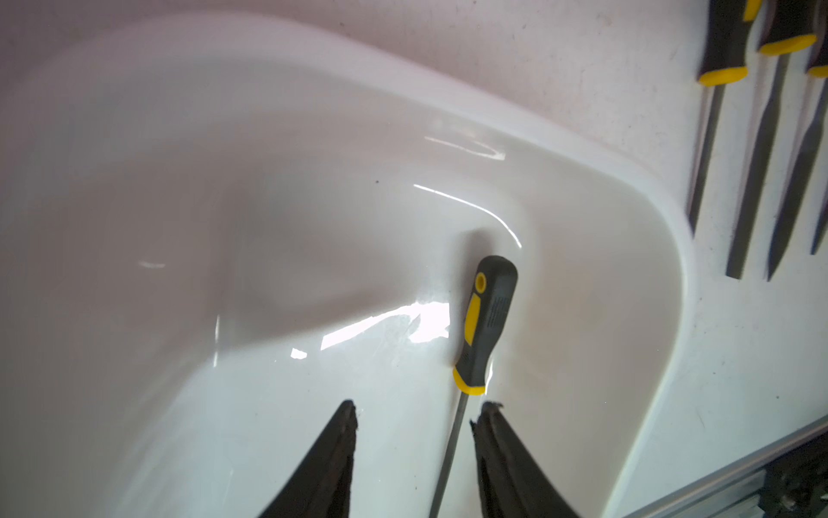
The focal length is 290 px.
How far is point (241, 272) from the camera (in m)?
0.112
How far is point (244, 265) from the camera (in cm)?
11.1
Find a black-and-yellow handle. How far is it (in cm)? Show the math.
Pixel: (496, 277)
Edges: (464, 392), (501, 257)
Span in the image = sqrt((501 - 464)**2 + (392 - 257)**2) = 140 px
True span ~ 6.2 cm
Depth = focal length * true span / span in the image = 290 * 6.2 / 140 = 12.8 cm
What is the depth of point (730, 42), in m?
0.133
